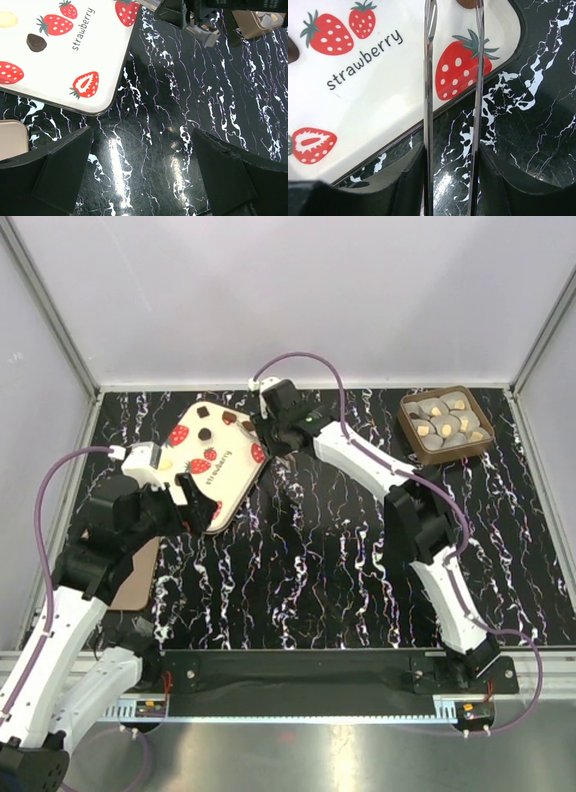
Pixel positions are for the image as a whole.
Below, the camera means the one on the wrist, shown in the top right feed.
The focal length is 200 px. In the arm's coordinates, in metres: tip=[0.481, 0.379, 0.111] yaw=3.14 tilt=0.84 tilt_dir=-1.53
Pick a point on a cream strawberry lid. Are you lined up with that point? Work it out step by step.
Cream strawberry lid: at (379, 72)
Where the gripper would land if it went straight down: (455, 135)
Error right in the image ≈ -0.089 m
Error up in the image ≈ 0.076 m
Image right, in the arm's axes = (cos(yaw), sin(yaw)) = (cos(3.14), sin(3.14)) = (-1.000, 0.002)
Image up, in the arm's axes = (-sin(yaw), cos(yaw)) = (-0.002, -1.000)
Move = error right × image right + error up × image up = -0.089 × (-1.000, 0.002) + 0.076 × (-0.002, -1.000) = (0.089, -0.076) m
Goal = tip + move = (0.481, 0.379) + (0.089, -0.076) = (0.570, 0.303) m
Length of the move = √(0.089² + (-0.076)²) = 0.117 m
Lined up (within 0.02 m)? 0.117 ≥ 0.02, so no
